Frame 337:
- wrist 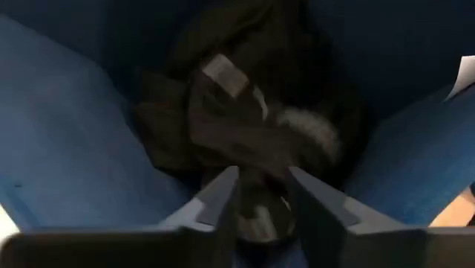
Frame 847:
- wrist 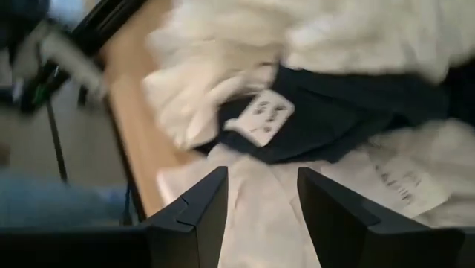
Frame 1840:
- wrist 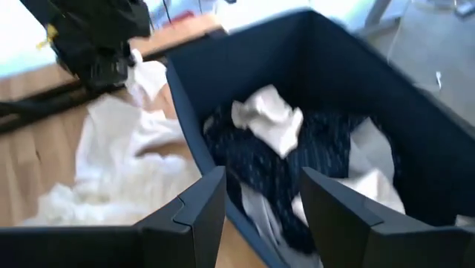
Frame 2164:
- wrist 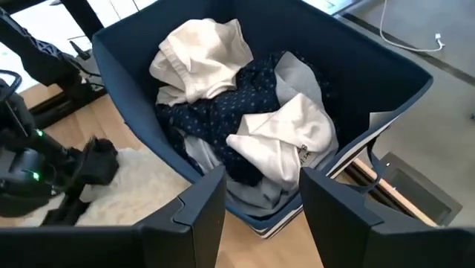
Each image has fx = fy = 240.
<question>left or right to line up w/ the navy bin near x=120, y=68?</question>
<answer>Left</answer>
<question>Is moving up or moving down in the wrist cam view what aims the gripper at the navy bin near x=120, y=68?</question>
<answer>Up</answer>
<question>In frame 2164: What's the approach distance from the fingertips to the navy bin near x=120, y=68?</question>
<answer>300 millimeters</answer>
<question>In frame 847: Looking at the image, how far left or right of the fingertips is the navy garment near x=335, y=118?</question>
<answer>69 millimeters to the right</answer>
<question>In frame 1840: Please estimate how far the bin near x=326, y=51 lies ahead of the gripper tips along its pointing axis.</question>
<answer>327 millimeters</answer>
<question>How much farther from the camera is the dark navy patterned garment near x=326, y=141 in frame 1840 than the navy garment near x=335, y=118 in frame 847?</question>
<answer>132 millimeters</answer>
